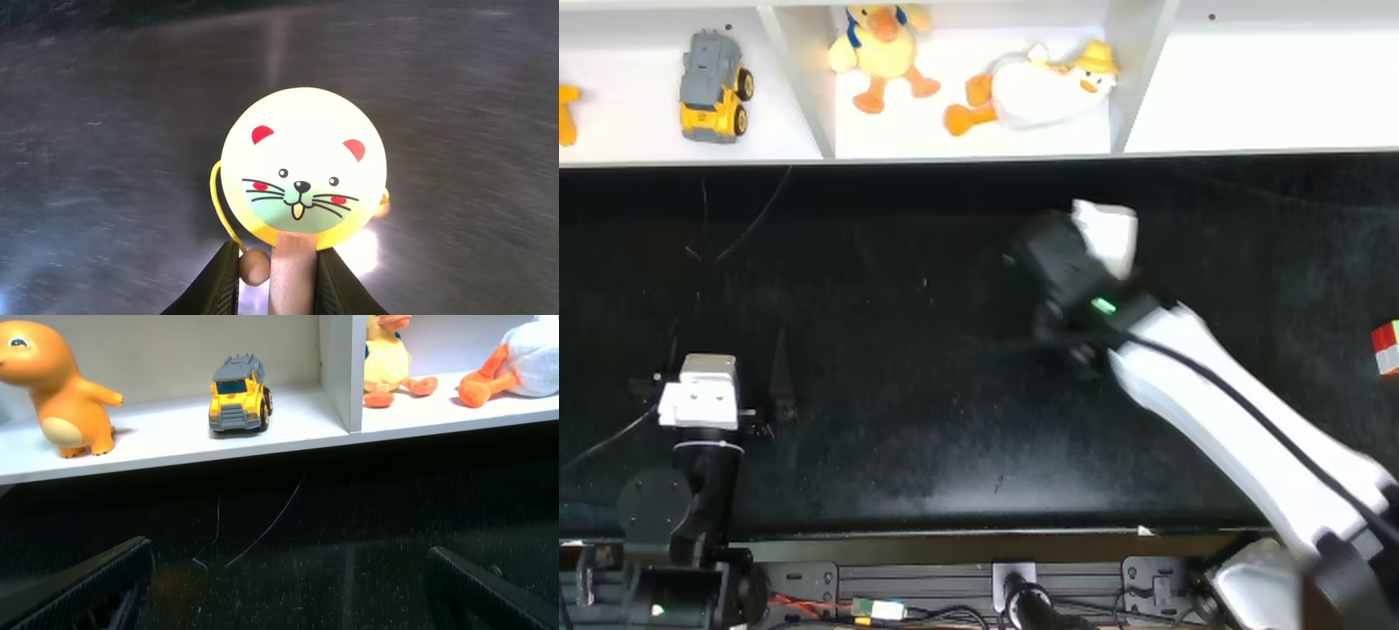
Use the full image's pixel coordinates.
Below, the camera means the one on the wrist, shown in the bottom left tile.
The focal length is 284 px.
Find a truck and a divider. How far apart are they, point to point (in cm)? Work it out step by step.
Truck: at (239, 393), depth: about 31.4 cm
Divider: at (340, 368), depth: about 30.3 cm
Offset in the image plane: about 11.2 cm
Depth offset = 31.4 - 30.3 = 1.1 cm
Straight-line distance = sqrt(offset in the image plane^2 + depth offset^2) = sqrt(11.2^2 + 1.1^2) = 11.3 cm
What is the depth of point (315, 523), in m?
0.324
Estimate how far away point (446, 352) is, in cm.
40.8
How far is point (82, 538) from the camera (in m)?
0.349
